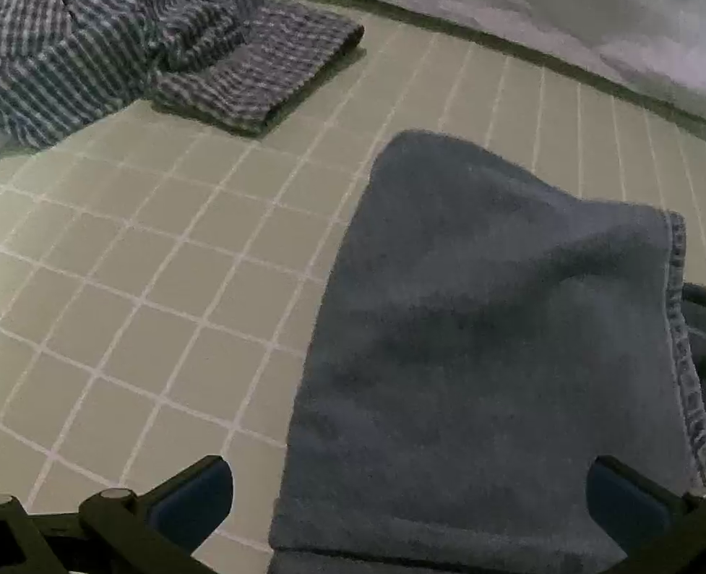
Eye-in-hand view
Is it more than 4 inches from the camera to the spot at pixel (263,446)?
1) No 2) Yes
2
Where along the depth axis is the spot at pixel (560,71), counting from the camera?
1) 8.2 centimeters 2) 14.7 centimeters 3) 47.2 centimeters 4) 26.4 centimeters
3
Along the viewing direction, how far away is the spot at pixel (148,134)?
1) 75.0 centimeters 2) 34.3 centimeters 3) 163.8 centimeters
2
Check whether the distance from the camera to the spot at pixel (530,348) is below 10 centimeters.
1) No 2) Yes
1
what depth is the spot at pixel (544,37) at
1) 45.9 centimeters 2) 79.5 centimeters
1
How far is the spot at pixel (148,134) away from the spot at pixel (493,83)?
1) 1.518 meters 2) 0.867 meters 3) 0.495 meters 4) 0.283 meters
4
